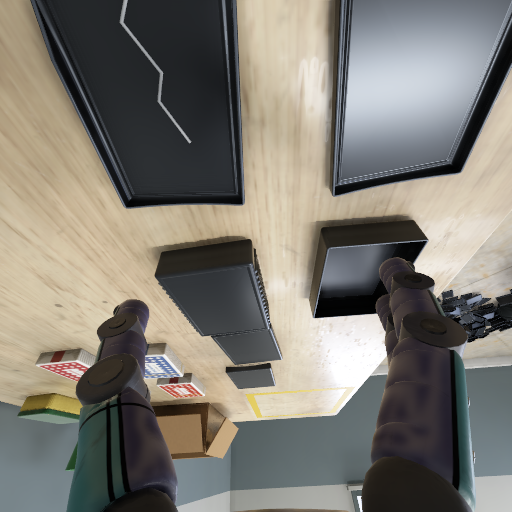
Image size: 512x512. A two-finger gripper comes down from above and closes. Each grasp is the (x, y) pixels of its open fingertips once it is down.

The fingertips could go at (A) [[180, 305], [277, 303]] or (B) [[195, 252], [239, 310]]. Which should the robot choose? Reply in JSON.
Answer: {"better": "A", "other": "too_narrow"}

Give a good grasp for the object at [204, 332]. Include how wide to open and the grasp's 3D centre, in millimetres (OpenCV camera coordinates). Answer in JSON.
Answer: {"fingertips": [[154, 267], [268, 260]], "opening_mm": 86, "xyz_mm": [-33, 6, 182]}

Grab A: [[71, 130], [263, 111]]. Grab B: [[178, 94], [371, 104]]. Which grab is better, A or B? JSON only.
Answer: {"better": "A", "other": "blocked"}

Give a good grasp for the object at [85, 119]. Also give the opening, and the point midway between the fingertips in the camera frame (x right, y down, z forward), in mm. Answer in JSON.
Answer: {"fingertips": [[71, 131], [264, 128]], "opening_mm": 90, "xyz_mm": [-41, -60, 115]}

